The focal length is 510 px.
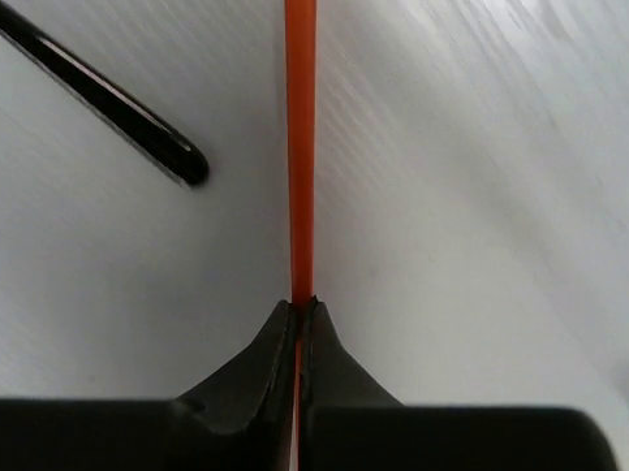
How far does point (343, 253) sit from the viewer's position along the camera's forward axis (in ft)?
0.491

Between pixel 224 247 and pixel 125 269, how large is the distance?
0.104 feet

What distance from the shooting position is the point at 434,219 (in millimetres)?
144

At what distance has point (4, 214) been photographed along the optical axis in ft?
0.480

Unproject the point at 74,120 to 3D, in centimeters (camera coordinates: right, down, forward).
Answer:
(-6.2, -3.0, 13.4)

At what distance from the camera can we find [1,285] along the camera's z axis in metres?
0.157

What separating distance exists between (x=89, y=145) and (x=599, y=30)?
0.131 meters

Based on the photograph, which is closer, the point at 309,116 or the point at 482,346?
the point at 309,116

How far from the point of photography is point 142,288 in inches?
6.17

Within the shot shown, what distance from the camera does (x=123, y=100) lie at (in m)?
0.131

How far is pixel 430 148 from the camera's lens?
135mm

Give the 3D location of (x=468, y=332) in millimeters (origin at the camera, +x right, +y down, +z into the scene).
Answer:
(49, 31, 162)

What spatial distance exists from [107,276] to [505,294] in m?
0.122

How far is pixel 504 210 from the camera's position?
14.3cm

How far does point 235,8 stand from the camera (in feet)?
0.398

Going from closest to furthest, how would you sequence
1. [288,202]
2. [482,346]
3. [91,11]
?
1. [91,11]
2. [288,202]
3. [482,346]

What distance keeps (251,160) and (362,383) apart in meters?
0.073

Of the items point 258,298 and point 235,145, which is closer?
point 235,145

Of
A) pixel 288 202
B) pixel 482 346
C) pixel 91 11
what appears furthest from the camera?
pixel 482 346

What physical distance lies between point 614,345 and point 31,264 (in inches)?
7.32

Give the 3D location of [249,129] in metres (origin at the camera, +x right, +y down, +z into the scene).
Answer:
(-0.017, -0.027, 0.134)

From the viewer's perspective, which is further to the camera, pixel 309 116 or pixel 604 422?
pixel 604 422

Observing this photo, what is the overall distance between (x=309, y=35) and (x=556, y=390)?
0.142 m
